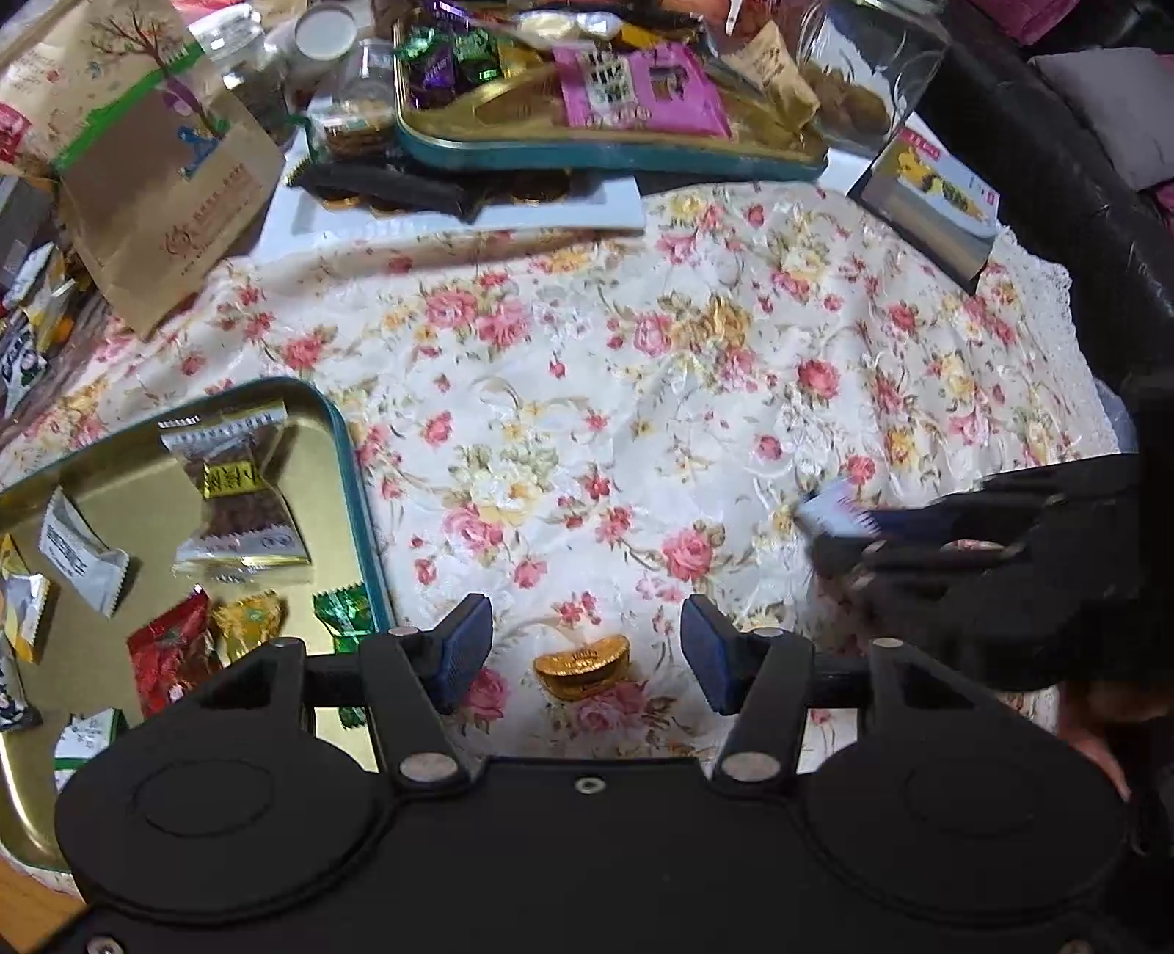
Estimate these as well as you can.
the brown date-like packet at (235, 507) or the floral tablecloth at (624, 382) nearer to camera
brown date-like packet
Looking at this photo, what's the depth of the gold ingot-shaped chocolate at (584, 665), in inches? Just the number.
7.8
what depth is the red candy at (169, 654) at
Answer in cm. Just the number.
16.3
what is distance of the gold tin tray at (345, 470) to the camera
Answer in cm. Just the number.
20.3
